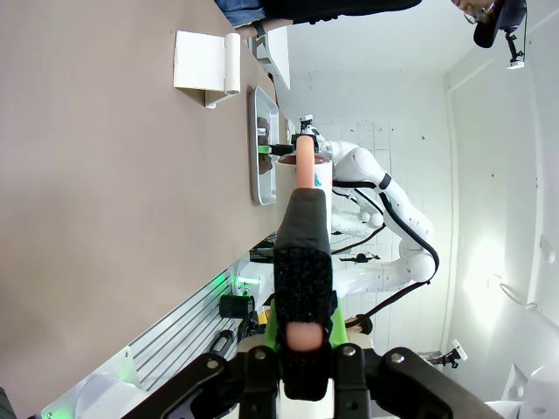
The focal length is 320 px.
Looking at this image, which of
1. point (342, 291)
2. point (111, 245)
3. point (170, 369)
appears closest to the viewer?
point (111, 245)

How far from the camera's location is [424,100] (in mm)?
3496

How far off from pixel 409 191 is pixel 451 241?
82.2 centimetres

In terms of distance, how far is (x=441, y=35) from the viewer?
2470mm

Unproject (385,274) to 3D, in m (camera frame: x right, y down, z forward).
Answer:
(0.361, 0.205, 1.029)

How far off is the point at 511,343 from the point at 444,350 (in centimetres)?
177.2

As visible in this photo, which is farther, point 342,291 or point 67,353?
point 342,291

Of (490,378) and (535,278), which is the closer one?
(535,278)

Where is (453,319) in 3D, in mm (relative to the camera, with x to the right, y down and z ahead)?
(2144, 1300, 3355)

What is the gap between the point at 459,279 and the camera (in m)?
3.27

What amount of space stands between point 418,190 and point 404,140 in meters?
0.64

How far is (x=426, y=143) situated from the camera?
11.630 ft

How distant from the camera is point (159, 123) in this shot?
1.364ft

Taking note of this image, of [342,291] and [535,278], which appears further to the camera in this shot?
[535,278]

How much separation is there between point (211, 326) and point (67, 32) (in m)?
0.86

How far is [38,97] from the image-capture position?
20.5 cm

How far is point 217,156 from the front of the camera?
638 mm

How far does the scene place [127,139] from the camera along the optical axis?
0.34 metres

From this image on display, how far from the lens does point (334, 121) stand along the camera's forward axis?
3859mm

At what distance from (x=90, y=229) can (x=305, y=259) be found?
0.27m

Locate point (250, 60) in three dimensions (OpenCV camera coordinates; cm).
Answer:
(-9.1, -47.5, 89.9)

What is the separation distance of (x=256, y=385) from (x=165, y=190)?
0.39m

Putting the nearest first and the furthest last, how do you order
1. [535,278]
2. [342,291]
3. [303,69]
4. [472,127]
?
1. [342,291]
2. [535,278]
3. [472,127]
4. [303,69]
